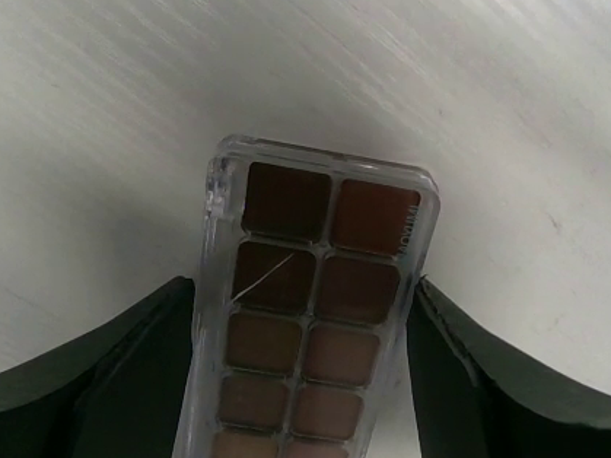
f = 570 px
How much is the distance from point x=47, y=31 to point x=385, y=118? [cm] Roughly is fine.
8

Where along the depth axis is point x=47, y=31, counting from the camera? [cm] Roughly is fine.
12

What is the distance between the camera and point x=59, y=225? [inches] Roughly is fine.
6

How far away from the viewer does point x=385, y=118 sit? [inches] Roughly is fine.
5

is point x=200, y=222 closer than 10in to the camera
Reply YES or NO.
YES

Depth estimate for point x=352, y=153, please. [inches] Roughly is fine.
5

